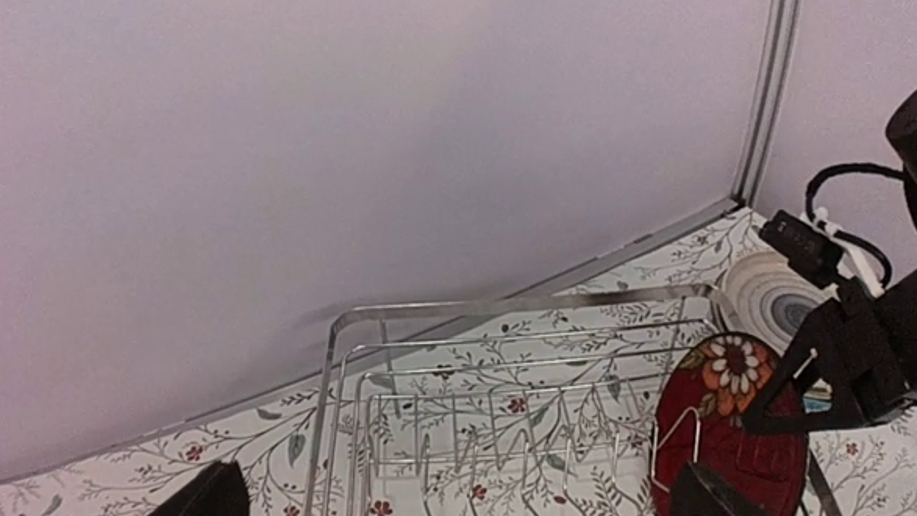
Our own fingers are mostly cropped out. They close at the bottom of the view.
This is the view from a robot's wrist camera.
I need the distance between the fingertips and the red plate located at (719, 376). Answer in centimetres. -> I'd put it at 29.4 cm.
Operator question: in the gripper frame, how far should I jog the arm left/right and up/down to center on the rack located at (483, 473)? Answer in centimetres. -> Go 2.1 cm right and 25.4 cm down.
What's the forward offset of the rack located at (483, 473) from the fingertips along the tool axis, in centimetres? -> About 20.6 cm, forward only.
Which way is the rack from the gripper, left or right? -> Right, judging by the image.
